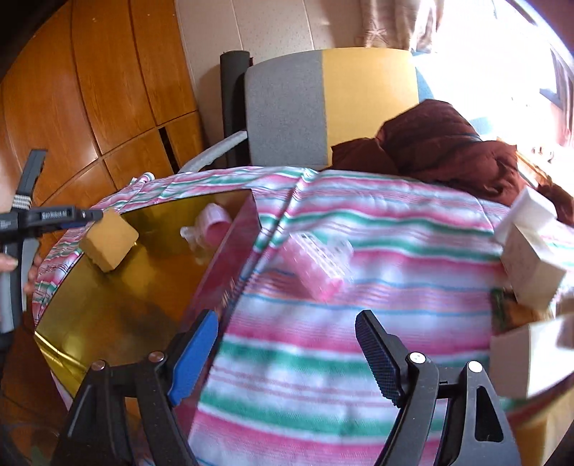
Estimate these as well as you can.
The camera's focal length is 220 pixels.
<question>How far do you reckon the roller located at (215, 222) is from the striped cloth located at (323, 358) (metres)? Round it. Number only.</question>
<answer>0.17</answer>
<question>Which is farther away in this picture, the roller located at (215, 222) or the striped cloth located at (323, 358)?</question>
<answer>roller</answer>
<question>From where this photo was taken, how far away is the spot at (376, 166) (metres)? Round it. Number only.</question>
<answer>0.39</answer>
